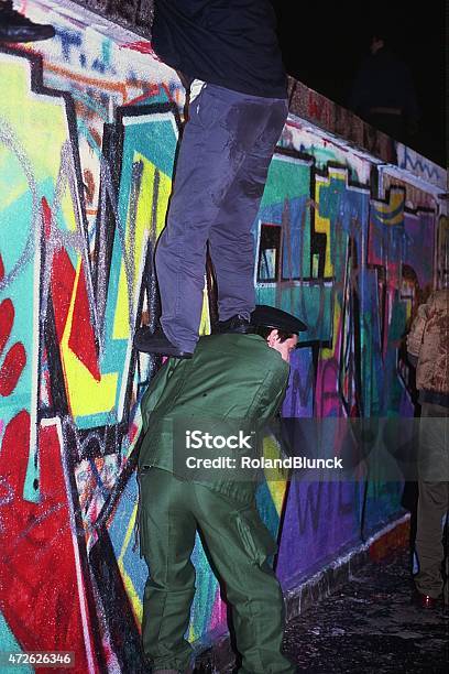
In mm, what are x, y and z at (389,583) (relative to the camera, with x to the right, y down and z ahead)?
(1172, 1751, 6012)

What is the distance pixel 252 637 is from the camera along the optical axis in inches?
132

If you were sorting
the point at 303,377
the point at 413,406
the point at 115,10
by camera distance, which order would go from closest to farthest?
1. the point at 115,10
2. the point at 303,377
3. the point at 413,406

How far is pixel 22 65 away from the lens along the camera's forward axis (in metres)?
3.00

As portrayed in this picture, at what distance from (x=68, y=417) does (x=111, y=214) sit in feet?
2.83

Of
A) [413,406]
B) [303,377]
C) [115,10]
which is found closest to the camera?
[115,10]

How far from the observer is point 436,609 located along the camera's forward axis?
5.41 m

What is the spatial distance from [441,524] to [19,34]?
12.9ft

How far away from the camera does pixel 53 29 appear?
312 cm

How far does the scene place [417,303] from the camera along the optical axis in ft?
26.2

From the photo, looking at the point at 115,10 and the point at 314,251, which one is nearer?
the point at 115,10

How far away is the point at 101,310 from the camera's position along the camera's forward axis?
346 centimetres

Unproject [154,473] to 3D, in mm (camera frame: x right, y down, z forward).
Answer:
(-277, 538, 3344)

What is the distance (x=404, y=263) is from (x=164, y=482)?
4788 millimetres

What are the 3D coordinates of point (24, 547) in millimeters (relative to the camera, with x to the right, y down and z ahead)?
(-718, 757, 3033)

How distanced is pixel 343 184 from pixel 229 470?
325 centimetres

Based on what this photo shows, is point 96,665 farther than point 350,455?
No

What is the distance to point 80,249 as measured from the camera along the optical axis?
3.32 metres

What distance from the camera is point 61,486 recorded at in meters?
3.24

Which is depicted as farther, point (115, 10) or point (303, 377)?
point (303, 377)

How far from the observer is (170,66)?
354cm

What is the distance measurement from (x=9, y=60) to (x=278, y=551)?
3.25 meters

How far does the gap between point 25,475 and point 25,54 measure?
1.51 m
